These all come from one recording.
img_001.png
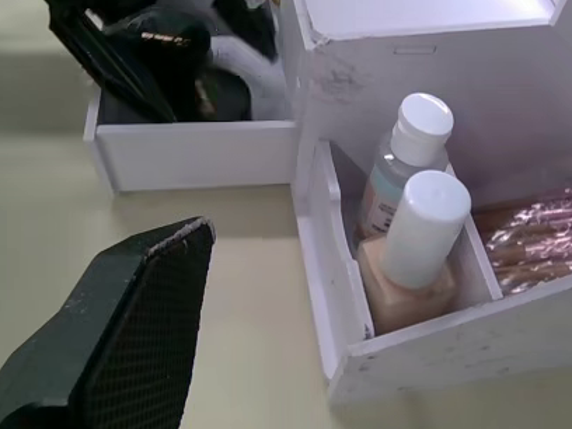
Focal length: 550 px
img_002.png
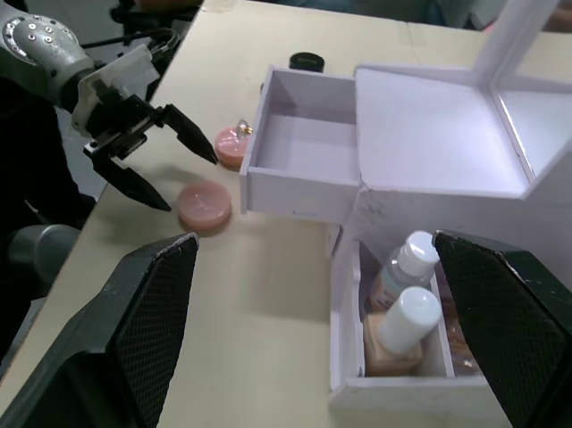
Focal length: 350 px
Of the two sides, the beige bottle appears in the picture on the right.
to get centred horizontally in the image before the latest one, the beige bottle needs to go left.
